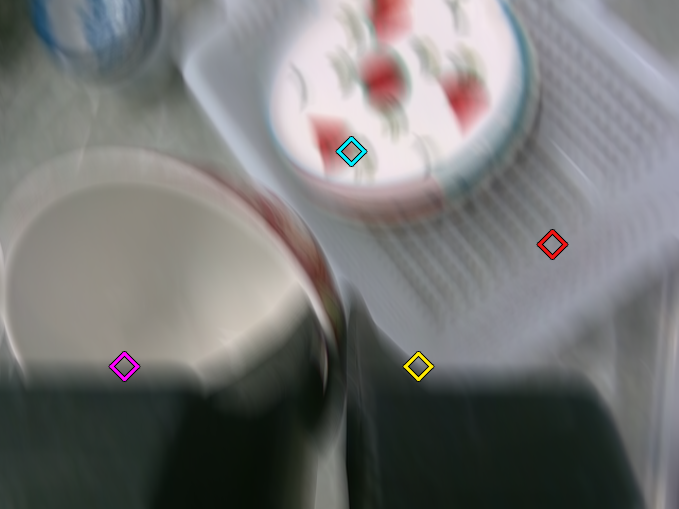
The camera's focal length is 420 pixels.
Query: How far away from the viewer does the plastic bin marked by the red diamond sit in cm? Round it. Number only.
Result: 36
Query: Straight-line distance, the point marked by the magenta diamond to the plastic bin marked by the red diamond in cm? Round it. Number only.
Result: 33
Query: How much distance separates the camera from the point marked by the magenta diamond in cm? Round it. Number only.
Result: 16
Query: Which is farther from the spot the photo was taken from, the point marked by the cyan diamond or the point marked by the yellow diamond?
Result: point marked by the cyan diamond
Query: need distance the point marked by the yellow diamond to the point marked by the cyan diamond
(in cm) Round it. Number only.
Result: 17
